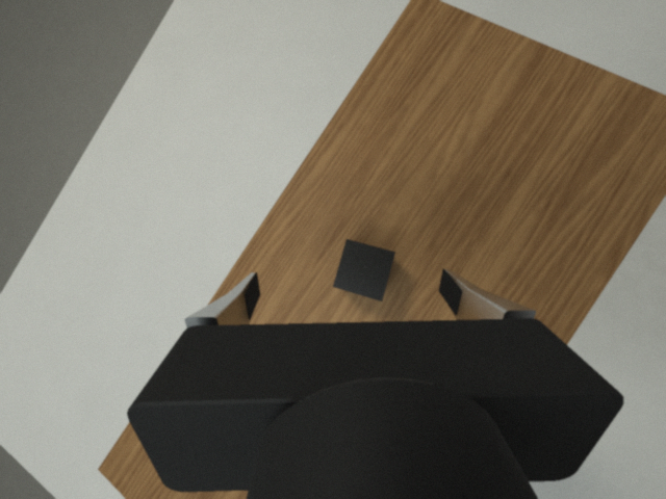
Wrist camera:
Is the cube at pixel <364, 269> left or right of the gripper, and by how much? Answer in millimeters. About 22 mm to the right.
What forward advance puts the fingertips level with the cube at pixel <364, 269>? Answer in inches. 3.7 in from the fingertips.
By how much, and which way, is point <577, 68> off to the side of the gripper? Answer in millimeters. Approximately 249 mm to the right.
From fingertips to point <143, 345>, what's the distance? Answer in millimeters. Around 312 mm to point <143, 345>.
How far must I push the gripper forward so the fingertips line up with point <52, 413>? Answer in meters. Something like 0.099 m.
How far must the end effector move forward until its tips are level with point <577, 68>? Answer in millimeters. Roughly 208 mm ahead of the tips.
